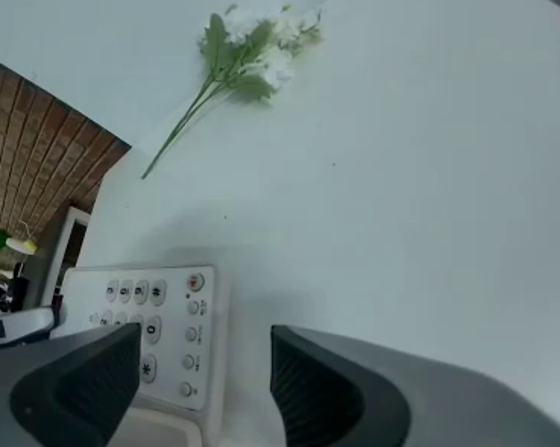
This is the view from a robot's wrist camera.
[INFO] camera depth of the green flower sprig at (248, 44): 21.0 cm.
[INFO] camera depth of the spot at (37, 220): 86.7 cm.
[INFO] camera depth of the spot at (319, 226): 16.9 cm.
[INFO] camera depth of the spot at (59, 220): 77.4 cm.
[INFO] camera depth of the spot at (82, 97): 29.8 cm.
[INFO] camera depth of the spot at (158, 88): 33.9 cm.
